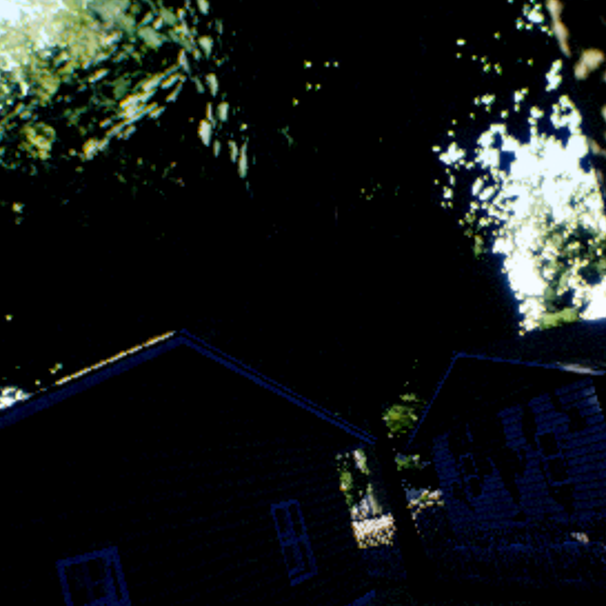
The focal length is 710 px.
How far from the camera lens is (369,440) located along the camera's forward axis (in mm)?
16973

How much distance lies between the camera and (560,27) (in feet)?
34.1

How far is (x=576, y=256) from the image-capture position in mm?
62911

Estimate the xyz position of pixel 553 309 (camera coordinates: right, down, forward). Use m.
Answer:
(19.17, 0.67, 52.60)

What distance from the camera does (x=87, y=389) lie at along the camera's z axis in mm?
10842

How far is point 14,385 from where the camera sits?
1391 inches

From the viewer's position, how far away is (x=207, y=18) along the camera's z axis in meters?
17.2

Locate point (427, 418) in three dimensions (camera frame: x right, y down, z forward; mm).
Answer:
(4574, 4284, 25180)

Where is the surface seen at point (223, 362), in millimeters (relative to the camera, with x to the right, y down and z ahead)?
(-1375, 1168, 13058)

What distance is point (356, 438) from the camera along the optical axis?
16.5m

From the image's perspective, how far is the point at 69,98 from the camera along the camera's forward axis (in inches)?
673

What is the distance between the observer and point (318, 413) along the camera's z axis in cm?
1532
